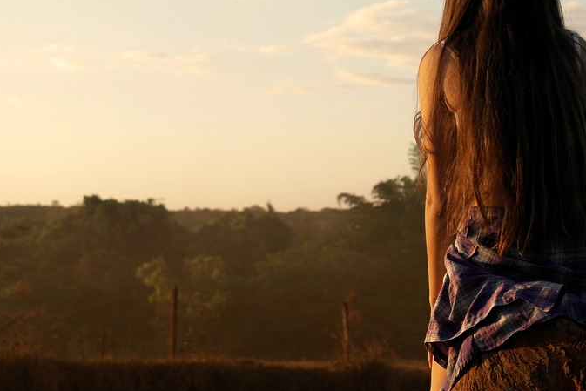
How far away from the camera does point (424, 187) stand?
2641mm

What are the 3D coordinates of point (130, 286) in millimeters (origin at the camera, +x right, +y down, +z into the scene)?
(-6799, 3804, 39573)

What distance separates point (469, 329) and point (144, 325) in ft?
118

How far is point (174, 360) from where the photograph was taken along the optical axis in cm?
1810

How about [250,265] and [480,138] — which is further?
[250,265]

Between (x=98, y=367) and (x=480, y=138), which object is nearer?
(x=480, y=138)

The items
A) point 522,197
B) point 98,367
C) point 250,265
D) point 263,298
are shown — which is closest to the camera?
point 522,197

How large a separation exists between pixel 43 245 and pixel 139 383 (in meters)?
27.8

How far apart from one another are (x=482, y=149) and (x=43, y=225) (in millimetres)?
48114

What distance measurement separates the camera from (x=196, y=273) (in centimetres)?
4272

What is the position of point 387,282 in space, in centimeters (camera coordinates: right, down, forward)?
(431, 397, 4356)

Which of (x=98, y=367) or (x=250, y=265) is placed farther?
(x=250, y=265)

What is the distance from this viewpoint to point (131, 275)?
1659 inches

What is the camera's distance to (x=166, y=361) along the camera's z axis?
17.9m

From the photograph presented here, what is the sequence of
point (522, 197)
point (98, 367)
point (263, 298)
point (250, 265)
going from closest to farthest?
point (522, 197) < point (98, 367) < point (263, 298) < point (250, 265)

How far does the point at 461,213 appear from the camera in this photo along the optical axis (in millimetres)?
2364

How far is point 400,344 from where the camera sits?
37.1 metres

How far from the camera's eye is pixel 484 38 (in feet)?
7.39

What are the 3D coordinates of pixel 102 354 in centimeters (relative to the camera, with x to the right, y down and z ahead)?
(-369, 308, 1844)

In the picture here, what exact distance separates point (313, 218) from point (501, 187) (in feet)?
217

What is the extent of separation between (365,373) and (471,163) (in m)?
17.1

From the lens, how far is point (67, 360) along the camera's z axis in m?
17.0

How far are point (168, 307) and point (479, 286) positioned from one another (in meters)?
34.5
